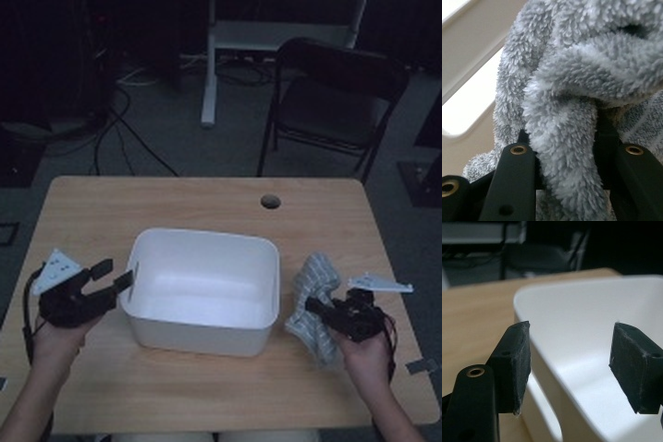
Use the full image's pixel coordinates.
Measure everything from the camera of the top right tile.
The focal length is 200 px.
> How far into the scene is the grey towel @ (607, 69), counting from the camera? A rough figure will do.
Depth: 3 inches.
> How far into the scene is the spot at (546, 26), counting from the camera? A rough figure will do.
Depth: 3 inches.
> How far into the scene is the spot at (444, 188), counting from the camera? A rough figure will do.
Depth: 2 inches.
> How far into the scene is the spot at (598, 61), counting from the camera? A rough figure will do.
Depth: 3 inches.
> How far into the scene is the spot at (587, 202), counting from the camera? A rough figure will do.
Depth: 3 inches.
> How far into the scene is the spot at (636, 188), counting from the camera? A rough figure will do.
Depth: 2 inches.
